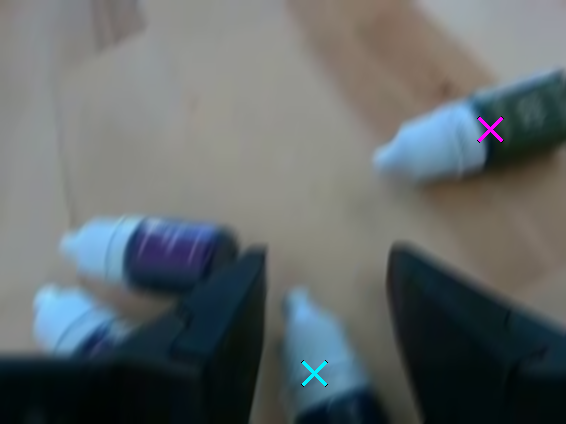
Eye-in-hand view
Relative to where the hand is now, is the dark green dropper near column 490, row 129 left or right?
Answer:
It's right for the dark green dropper near column 490, row 129.
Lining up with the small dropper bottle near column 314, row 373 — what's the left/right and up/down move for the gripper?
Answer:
Needs 0.2 in left and 0.5 in down to point at the small dropper bottle near column 314, row 373.
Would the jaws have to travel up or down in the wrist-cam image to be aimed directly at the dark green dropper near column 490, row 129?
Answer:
Up, as the camera sees it.
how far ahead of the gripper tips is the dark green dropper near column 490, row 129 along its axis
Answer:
The dark green dropper near column 490, row 129 is 0.4 in ahead.
